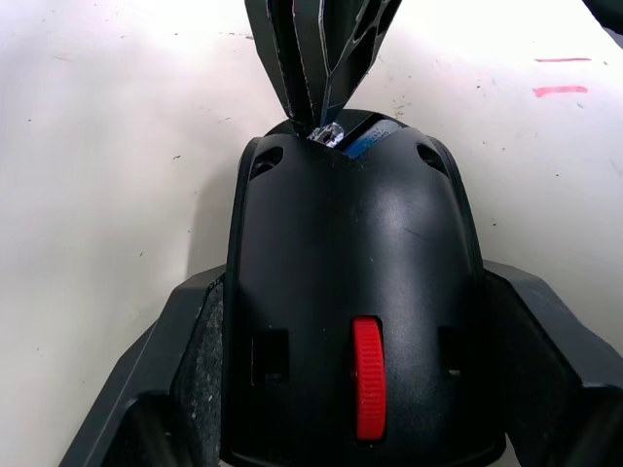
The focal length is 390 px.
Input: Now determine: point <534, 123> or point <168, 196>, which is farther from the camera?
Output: Point <534, 123>
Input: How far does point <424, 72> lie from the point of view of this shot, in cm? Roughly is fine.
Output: Approximately 17 cm
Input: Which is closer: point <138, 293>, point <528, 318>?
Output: Point <528, 318>
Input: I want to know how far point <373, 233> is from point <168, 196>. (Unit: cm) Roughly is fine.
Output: Approximately 8 cm
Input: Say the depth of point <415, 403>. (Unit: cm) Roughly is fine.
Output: Approximately 7 cm
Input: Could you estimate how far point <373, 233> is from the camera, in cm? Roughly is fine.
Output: Approximately 8 cm
